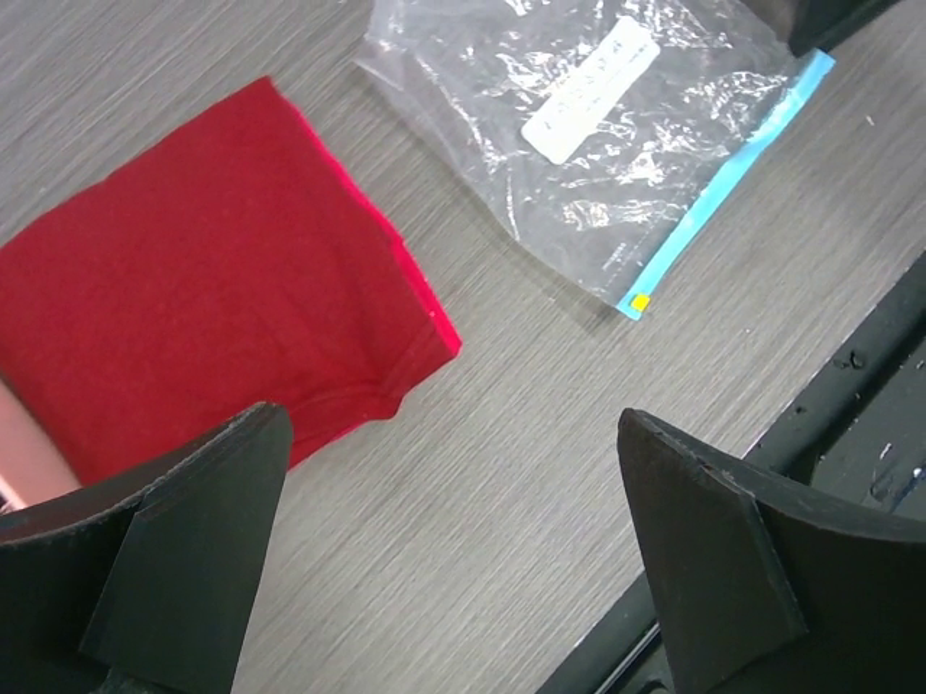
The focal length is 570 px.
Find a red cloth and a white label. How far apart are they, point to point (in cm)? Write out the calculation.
Red cloth: pixel (226, 275), depth: about 35.1 cm
White label: pixel (596, 86), depth: about 41.6 cm
Gap across the image: about 28.7 cm
Depth gap = 41.6 - 35.1 = 6.5 cm
Total distance = sqrt(gap across the image^2 + depth gap^2) = sqrt(28.7^2 + 6.5^2) = 29.4 cm
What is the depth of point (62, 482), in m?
0.33
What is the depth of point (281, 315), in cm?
35.4
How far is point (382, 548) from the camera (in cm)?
37.6
